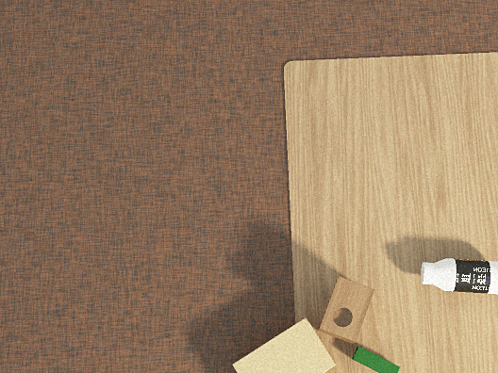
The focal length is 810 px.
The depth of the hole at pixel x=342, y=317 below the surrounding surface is 1.0 cm.
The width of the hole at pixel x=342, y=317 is 2.5 cm.
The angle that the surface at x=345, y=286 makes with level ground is 0 degrees.
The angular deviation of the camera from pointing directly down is 13 degrees.
